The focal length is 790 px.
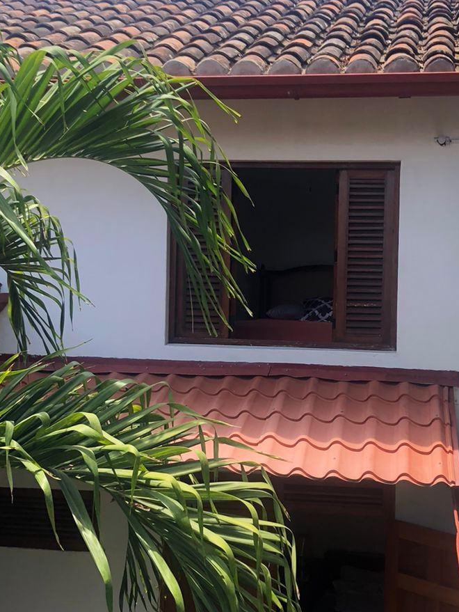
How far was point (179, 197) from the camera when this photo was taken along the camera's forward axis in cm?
330

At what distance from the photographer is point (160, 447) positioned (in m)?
3.13

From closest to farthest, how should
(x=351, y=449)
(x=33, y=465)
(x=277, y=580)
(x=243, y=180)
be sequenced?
(x=33, y=465)
(x=277, y=580)
(x=351, y=449)
(x=243, y=180)

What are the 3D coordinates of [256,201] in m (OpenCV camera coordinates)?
(0.37, -1.39, 10.58)

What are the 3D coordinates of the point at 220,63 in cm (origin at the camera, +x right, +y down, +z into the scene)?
(-6, -168, 553)

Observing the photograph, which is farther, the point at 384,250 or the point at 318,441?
the point at 384,250

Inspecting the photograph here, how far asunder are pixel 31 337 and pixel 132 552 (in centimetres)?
340

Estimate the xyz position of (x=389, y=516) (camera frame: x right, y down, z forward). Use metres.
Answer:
(1.09, 1.44, 5.36)

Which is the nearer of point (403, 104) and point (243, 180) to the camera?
point (403, 104)

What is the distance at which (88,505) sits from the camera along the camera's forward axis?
5446 millimetres

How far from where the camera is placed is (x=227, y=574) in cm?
262

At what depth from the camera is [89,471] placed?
277cm

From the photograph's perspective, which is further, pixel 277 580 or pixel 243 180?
pixel 243 180

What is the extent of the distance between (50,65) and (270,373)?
10.1 feet

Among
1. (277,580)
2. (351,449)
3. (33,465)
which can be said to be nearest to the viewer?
(33,465)

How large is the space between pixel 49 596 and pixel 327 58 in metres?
4.43

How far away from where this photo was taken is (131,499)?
8.98 ft

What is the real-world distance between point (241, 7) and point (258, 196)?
299 cm

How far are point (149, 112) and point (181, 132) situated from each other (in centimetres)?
18

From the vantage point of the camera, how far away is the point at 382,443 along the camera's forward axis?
4.55 m

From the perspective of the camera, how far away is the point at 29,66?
2870 mm

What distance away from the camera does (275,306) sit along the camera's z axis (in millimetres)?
10796

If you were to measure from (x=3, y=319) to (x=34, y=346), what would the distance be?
12.0 inches
